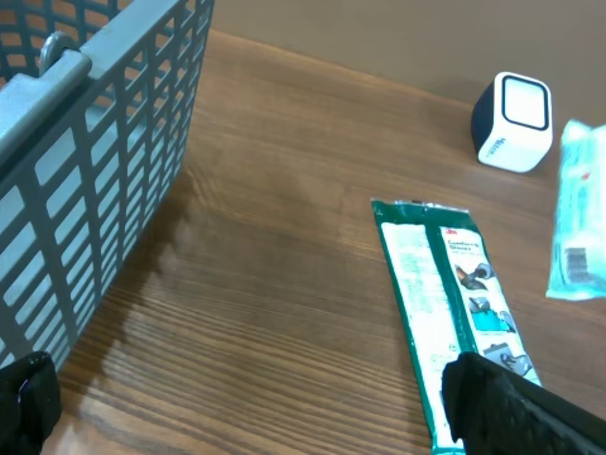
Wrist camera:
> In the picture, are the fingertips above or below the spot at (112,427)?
above
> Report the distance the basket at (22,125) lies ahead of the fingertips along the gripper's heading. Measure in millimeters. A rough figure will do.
about 61mm
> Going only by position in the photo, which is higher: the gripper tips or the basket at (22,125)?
the basket at (22,125)
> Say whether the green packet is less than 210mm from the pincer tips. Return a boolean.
false
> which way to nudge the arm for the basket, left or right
left
